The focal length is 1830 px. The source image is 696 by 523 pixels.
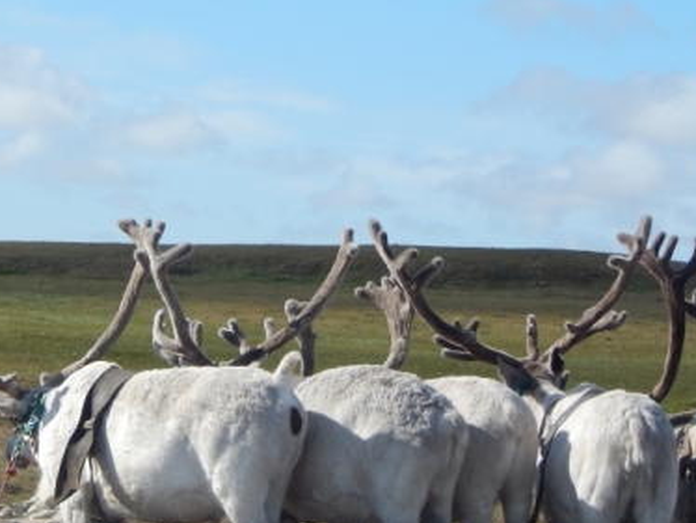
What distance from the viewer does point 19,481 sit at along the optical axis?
19986 millimetres

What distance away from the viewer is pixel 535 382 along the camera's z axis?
10.9 m

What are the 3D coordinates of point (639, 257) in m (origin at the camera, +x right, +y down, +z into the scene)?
(1.90, -0.02, 12.16)

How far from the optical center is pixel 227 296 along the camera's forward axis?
68.0m

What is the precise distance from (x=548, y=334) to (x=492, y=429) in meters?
47.6

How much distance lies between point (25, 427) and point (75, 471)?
0.67 meters

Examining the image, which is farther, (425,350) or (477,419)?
(425,350)

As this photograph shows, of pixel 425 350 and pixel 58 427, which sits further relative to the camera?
pixel 425 350

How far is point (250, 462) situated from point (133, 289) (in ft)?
8.84

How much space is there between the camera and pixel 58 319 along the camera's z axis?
53.3 metres

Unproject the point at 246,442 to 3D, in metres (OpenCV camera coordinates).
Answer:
(-0.51, 0.92, 9.25)

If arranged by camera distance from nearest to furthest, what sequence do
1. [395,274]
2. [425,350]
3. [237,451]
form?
1. [237,451]
2. [395,274]
3. [425,350]

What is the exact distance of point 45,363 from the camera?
126 feet

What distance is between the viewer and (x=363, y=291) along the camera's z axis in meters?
12.9

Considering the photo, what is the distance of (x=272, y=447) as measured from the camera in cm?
926

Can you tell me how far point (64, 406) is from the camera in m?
9.96

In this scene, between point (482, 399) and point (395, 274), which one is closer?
point (482, 399)

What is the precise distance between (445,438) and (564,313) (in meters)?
57.8

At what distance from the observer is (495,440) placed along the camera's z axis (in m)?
9.88

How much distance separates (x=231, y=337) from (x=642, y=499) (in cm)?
374

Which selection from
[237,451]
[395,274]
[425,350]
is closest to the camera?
[237,451]

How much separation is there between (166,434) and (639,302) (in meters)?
63.3

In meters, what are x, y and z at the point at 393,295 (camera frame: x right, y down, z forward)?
(0.31, 0.23, 12.71)
